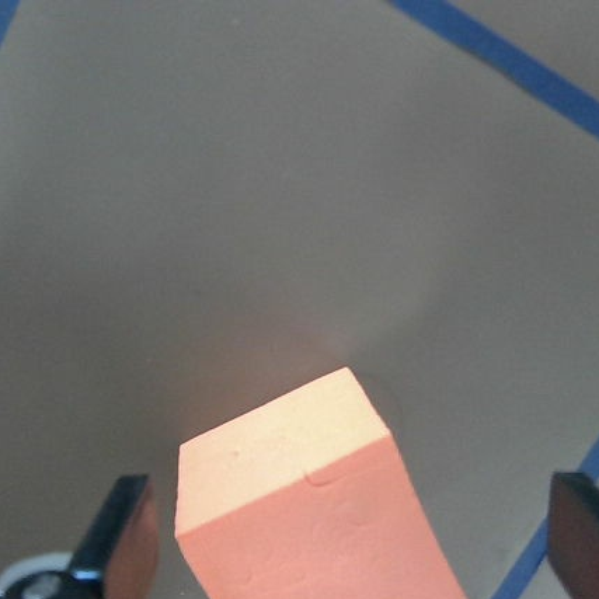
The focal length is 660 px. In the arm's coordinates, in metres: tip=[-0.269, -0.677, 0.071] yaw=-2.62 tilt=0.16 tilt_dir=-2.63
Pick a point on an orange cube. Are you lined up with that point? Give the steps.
Orange cube: at (307, 540)
Spot straight below the gripper: (348, 490)
Error right in the image ≈ -0.011 m
Error up in the image ≈ -0.012 m
Image right, in the arm's axes = (cos(yaw), sin(yaw)) = (cos(-2.62), sin(-2.62)) = (-0.867, -0.498)
Image up, in the arm's axes = (-sin(yaw), cos(yaw)) = (0.498, -0.867)
Move = error right · image right + error up · image up = -0.011 · (-0.867, -0.498) + (-0.012) · (0.498, -0.867) = (0.004, 0.016) m
Target = tip + move = (-0.269, -0.677) + (0.004, 0.016) = (-0.265, -0.661) m
Length of the move = √(0.004² + 0.016²) = 0.016 m
Lined up (within 0.02 m)? 0.016 < 0.02, so yes
